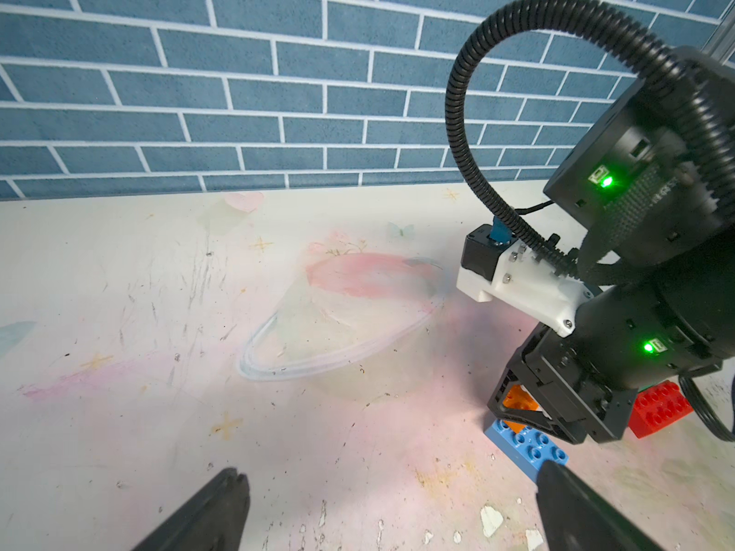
With respect to the fingers, the light-blue lego brick near <528, 446> is located on the right.
The forward distance from the fingertips along the approach axis to the light-blue lego brick near <528, 446> is twelve centimetres.
